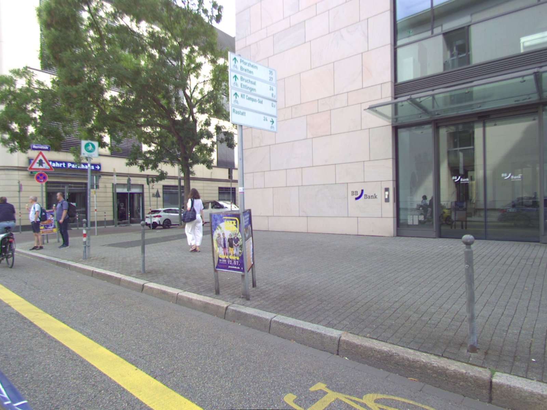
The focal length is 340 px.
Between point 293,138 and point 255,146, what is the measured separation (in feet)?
6.35

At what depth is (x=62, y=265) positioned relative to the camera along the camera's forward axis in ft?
28.6

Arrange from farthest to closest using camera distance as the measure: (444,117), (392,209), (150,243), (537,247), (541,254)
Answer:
(150,243) > (392,209) > (444,117) > (537,247) > (541,254)

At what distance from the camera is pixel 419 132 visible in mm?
27242

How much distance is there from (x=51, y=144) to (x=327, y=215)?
12.1m

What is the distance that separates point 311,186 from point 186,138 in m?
8.16

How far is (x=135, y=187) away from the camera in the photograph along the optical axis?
29.8 m

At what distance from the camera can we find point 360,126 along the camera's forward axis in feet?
36.6

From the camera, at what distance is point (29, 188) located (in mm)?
22946

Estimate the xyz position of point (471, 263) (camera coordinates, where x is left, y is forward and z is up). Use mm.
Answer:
(-3683, 6466, -1051)

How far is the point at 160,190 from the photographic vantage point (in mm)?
31818

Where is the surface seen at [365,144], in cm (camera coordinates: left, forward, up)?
(-296, 1107, 190)

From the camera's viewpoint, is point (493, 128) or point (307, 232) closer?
point (307, 232)

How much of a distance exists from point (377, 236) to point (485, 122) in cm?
423

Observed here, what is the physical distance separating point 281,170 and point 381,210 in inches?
166

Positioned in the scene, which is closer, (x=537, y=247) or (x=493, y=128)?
(x=537, y=247)

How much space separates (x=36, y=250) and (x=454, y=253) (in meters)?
12.4

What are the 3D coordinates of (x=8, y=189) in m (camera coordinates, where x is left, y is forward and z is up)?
(17.55, 22.08, 1.00)

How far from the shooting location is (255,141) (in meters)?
14.1

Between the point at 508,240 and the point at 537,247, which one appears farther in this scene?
the point at 508,240

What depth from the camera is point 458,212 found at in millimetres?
16240

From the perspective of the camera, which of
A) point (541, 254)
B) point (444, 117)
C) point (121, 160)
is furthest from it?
point (121, 160)

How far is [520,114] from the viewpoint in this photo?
887 cm
